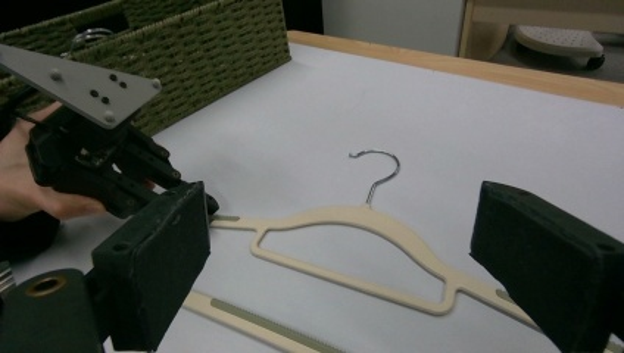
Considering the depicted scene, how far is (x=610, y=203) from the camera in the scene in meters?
0.24

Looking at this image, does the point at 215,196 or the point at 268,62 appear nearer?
the point at 215,196

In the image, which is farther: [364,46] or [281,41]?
[364,46]

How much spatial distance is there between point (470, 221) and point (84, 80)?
0.29 meters

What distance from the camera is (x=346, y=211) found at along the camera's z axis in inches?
10.76

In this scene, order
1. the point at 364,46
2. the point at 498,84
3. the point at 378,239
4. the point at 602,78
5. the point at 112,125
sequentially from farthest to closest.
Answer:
the point at 602,78 > the point at 364,46 > the point at 498,84 > the point at 378,239 > the point at 112,125

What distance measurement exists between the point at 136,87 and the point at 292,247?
0.16 metres

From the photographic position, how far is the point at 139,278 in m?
0.06

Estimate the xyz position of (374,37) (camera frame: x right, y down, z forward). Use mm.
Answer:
(324, -711, 1616)

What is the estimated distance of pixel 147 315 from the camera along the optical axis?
0.06 metres

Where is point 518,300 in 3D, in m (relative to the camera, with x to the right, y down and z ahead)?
(0.054, 0.032, 0.083)

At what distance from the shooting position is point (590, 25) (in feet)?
3.61

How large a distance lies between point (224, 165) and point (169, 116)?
137mm

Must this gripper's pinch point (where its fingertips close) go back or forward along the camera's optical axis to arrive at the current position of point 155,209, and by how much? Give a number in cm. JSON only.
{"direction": "back", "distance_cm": 3.6}

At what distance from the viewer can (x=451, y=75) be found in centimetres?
41.8

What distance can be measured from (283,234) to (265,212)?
0.03 metres

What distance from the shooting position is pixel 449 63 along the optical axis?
1.581ft

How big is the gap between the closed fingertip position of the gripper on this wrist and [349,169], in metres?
0.20

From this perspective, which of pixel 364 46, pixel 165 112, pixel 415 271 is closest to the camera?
pixel 415 271

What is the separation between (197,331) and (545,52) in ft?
6.32

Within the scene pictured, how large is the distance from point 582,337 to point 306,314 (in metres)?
0.17

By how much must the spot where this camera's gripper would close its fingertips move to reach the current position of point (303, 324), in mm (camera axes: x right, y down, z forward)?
(-13, 87, 95)

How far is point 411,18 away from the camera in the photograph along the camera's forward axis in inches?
57.13

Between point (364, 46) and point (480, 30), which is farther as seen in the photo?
point (480, 30)

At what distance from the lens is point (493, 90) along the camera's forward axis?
14.77 inches

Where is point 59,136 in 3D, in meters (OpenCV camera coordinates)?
(-0.173, -0.029, 0.219)

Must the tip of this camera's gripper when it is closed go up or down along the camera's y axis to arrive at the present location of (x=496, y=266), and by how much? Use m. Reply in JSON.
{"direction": "down", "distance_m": 0.017}
